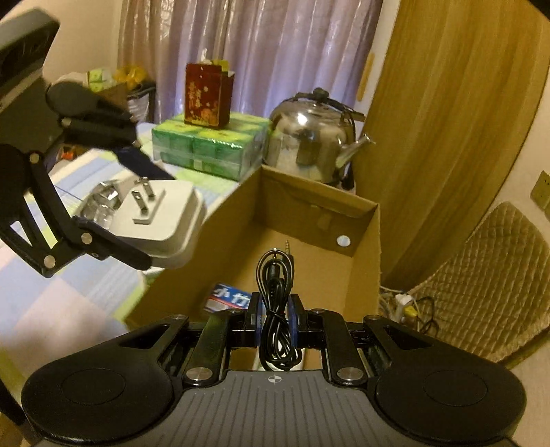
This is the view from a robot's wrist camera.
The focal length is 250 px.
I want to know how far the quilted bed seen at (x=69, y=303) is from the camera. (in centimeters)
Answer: 29 centimeters
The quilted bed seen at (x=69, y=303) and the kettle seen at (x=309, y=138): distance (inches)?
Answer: 22 inches
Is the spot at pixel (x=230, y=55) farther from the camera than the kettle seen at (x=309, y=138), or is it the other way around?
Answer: The spot at pixel (x=230, y=55)
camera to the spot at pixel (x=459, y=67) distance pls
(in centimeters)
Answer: 38 centimeters
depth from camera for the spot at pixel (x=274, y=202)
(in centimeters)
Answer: 43 centimeters
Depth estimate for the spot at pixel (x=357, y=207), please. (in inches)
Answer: 15 inches
